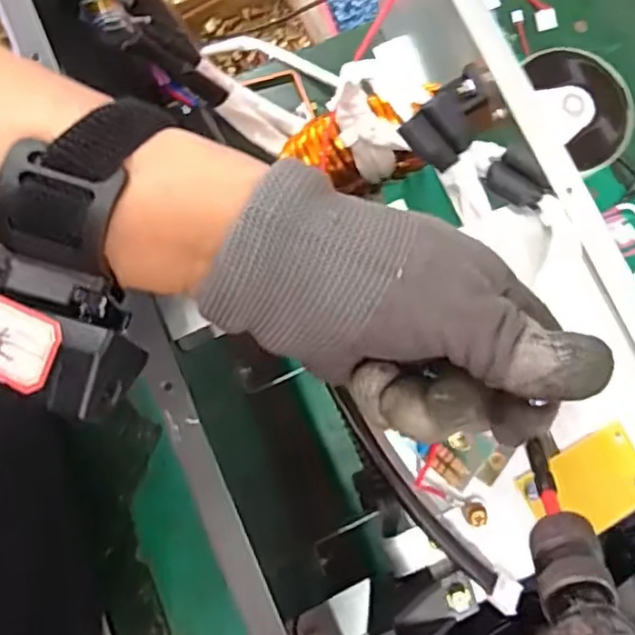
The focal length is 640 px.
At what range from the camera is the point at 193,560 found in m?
0.54

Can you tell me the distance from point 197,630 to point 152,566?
0.182ft

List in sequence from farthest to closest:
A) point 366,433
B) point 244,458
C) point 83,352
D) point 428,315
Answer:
point 244,458, point 366,433, point 83,352, point 428,315

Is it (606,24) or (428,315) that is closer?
(428,315)

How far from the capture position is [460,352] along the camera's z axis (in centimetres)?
20.7

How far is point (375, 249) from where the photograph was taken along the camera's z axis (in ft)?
0.67

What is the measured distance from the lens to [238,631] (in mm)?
528

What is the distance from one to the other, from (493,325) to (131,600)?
0.42 m

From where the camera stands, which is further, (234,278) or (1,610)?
(1,610)

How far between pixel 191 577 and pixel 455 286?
406mm

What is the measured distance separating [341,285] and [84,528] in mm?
376

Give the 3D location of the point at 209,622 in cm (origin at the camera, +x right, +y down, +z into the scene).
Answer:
(-7.1, 21.3, 53.1)

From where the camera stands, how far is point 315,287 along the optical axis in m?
0.21

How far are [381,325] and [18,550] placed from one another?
0.774 ft

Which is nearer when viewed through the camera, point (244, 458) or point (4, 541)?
point (4, 541)

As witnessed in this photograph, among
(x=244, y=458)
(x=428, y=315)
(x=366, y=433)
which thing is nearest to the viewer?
(x=428, y=315)

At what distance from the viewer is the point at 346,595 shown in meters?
0.36

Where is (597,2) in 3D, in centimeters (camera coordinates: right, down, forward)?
(24.8, -28.0, 50.2)

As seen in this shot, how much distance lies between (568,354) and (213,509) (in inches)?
6.59

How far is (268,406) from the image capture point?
48.3 centimetres

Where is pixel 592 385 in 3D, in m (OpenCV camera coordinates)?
(0.088, 0.021, 0.199)

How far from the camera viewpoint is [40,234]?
8.46 inches

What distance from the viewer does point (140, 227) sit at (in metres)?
0.22
